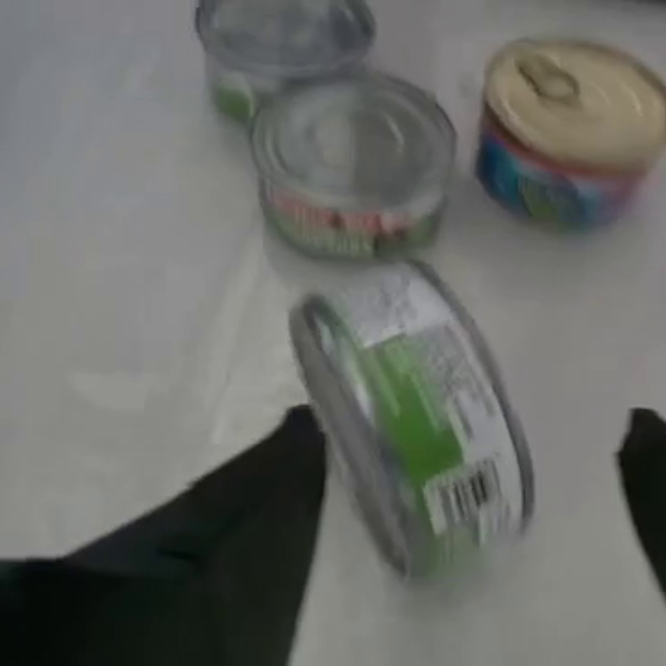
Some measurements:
In the comparison of the silver-topped tin at 356,165 and the gold-topped tin at 578,128, the gripper's nearest is the silver-topped tin.
To grasp the green-labelled tin at 415,441, the jaws have to slide left.
